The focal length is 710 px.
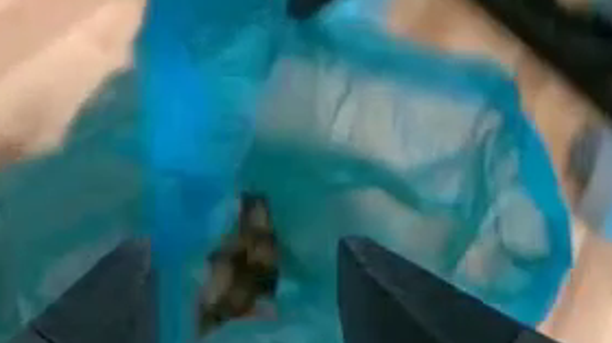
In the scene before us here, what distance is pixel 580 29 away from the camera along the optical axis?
0.70 metres

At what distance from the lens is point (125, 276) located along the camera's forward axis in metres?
0.09

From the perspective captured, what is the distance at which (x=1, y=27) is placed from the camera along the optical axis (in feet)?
1.47

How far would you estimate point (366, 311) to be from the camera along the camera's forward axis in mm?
94

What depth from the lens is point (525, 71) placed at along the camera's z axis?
27.00 inches

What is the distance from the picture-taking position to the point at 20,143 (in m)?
0.43

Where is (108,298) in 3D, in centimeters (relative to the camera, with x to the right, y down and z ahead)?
(-2.2, 1.4, 7.8)

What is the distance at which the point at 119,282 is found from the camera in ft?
0.27

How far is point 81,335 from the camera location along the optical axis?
0.224 ft

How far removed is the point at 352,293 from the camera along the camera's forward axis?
0.10 meters
